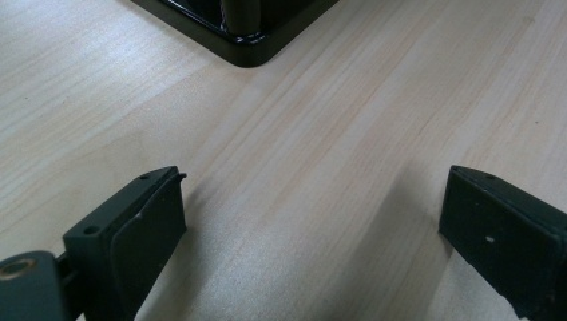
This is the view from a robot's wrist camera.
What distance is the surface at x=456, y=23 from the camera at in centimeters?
roughly 14.9 centimeters

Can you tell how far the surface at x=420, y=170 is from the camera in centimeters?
roughly 11.0 centimeters

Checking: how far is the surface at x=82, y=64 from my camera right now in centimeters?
roughly 13.4 centimeters

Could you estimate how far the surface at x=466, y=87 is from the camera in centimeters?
roughly 12.9 centimeters

